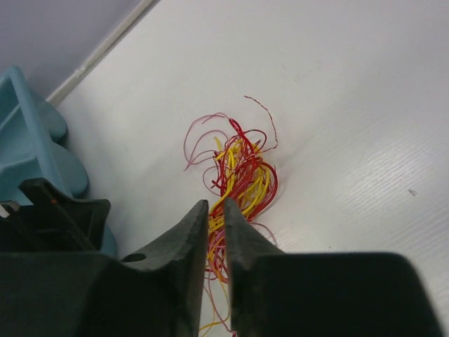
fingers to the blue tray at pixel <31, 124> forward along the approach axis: 20.7 centimetres.
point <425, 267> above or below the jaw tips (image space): Below.
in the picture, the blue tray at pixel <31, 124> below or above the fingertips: Above.
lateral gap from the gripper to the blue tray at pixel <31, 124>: 25.7 centimetres to the left.
